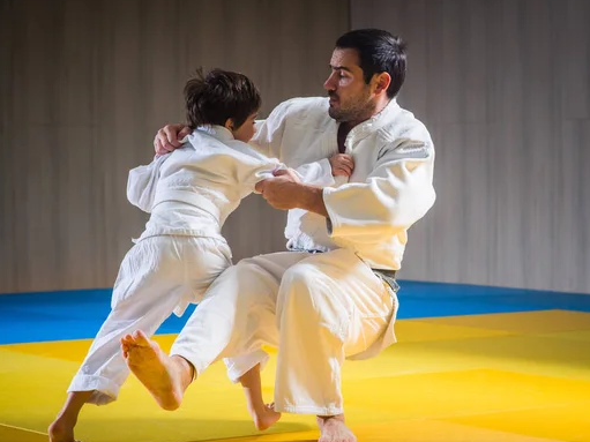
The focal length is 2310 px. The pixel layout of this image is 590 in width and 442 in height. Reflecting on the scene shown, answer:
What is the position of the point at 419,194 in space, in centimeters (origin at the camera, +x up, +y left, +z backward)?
(8, -39, -718)

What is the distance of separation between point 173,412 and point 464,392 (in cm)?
141

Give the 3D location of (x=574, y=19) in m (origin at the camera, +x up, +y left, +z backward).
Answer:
(1.67, -2.31, -19.14)

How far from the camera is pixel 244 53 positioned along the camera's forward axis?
2259 cm

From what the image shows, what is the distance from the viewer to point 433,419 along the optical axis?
26.2ft

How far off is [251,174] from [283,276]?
458 millimetres

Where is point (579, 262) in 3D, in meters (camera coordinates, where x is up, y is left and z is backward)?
(-0.35, -2.37, -19.26)

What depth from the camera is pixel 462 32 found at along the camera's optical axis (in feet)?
69.4

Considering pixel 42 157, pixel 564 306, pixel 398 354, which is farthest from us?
pixel 42 157

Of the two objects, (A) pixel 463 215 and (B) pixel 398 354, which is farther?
(A) pixel 463 215

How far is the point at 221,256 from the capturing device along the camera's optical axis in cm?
739

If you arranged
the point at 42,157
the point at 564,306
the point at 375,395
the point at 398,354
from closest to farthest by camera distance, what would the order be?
the point at 375,395, the point at 398,354, the point at 564,306, the point at 42,157

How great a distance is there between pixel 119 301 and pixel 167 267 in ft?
0.65

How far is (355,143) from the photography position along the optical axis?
7.82m

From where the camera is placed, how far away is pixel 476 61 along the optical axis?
20908 mm

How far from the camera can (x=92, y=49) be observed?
21.0 meters

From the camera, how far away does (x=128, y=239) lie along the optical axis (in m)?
21.4

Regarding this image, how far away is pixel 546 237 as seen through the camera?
64.9 feet

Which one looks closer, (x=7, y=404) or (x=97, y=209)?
(x=7, y=404)

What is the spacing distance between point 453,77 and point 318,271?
14.4 metres

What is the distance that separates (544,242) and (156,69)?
4.24 meters

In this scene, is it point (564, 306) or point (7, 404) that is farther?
point (564, 306)

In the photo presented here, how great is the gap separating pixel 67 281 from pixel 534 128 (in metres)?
4.45
